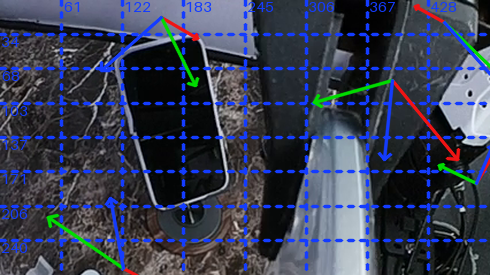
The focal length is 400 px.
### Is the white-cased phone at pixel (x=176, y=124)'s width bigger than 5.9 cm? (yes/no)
yes

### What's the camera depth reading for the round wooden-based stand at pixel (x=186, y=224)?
42 cm

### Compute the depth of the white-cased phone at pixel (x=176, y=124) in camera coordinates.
33 cm

